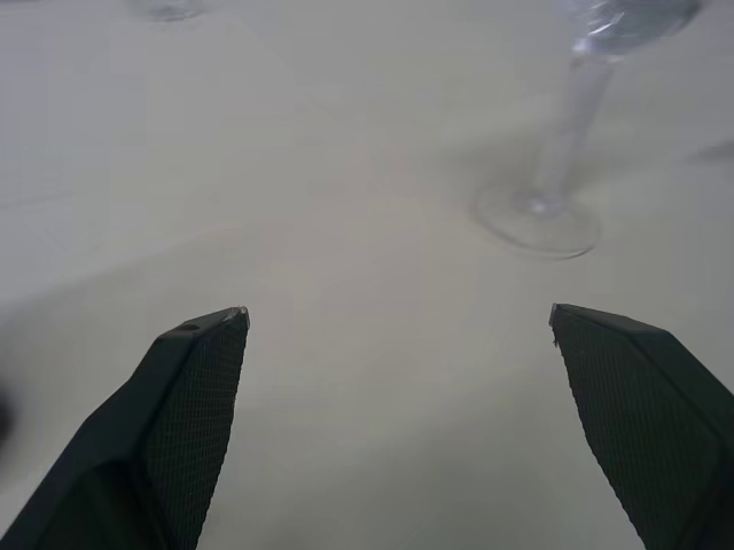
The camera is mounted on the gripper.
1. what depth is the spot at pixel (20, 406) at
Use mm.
I'd estimate 169 mm.
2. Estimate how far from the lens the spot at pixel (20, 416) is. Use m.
Maybe 0.167 m.
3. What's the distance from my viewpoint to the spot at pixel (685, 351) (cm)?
Roughly 7.2 cm.
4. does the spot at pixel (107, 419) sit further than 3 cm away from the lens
yep
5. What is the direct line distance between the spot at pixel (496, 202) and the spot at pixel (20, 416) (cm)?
They're about 25.1 cm apart.
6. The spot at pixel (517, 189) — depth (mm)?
I'd estimate 283 mm.
